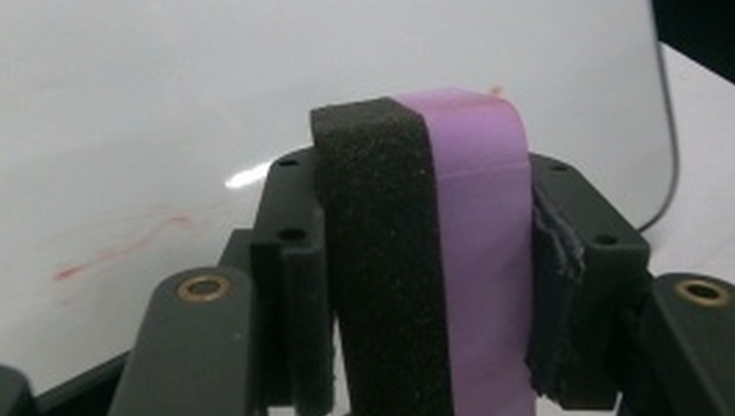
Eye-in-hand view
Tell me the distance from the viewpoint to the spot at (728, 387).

0.061 meters

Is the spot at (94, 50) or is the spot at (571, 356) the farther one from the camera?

The spot at (94, 50)

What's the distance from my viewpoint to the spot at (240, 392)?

0.061 meters

